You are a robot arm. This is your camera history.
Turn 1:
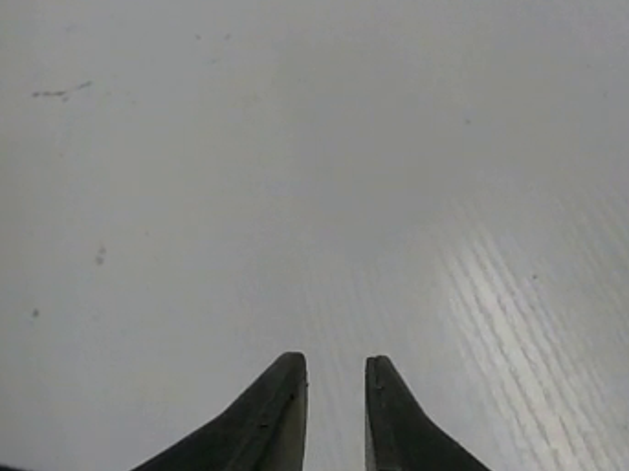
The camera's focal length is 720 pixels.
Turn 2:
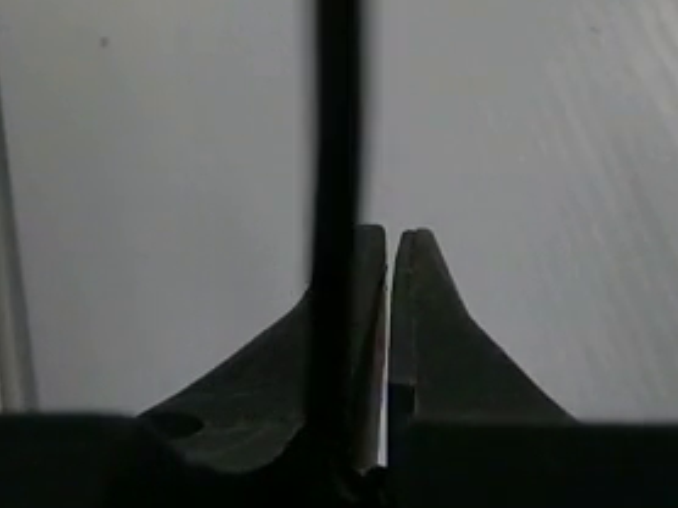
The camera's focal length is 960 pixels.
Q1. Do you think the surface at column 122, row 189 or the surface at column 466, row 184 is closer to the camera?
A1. the surface at column 466, row 184

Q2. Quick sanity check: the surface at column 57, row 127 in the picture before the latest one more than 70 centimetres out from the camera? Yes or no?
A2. no

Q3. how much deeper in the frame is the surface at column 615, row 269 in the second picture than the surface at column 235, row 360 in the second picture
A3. 11.1 centimetres

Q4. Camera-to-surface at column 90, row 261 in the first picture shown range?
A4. 34.6 centimetres

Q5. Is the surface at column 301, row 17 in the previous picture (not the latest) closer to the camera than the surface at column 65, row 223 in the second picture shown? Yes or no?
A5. no

